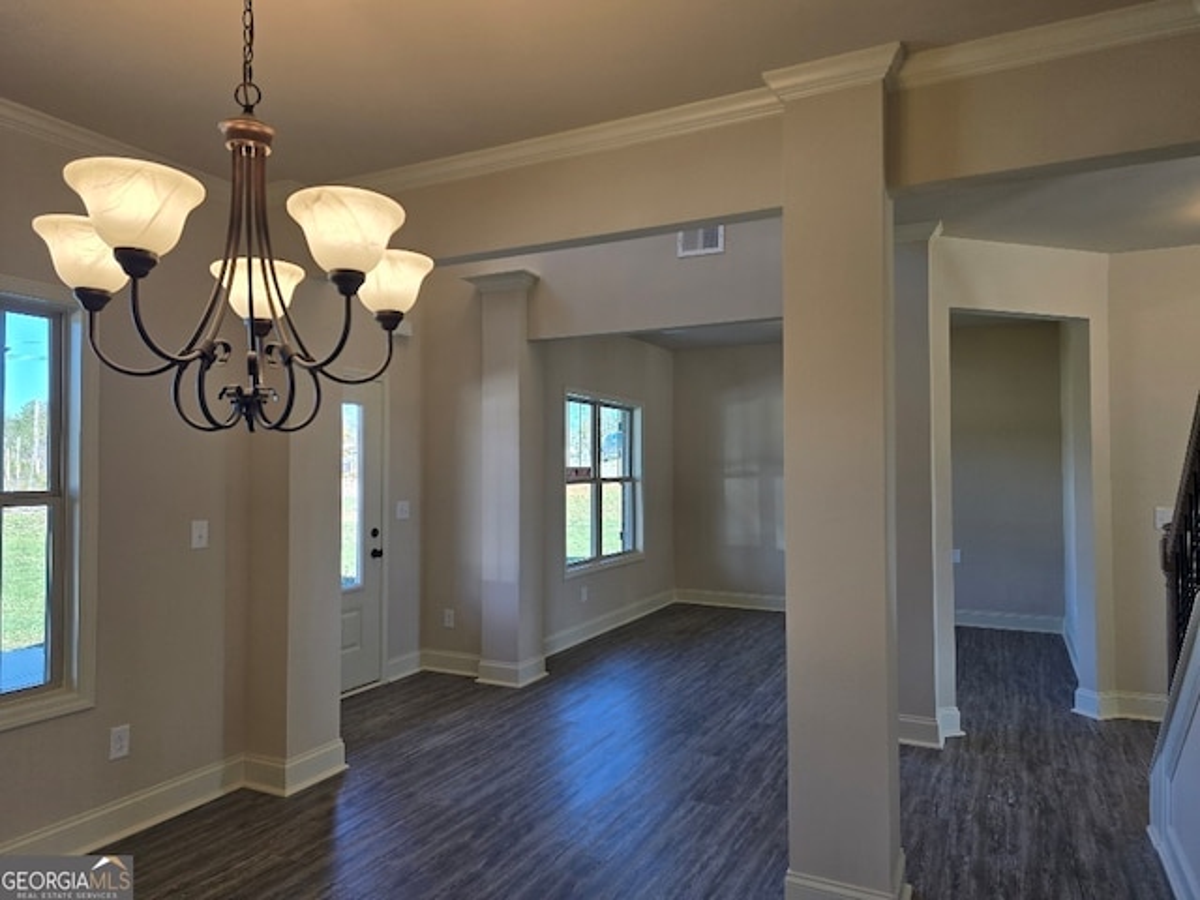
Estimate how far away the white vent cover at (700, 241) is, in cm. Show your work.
Edge pixels: (676, 244), (725, 238)
True size ≈ 31.1 cm
Size in pixels = √((725 - 676)² + (244 - 238)²) = 49 px
Focal length ≈ 770 px
Distance = focal length · true size / size in pixels = 770 · 31.1 / 49 = 488.7 cm
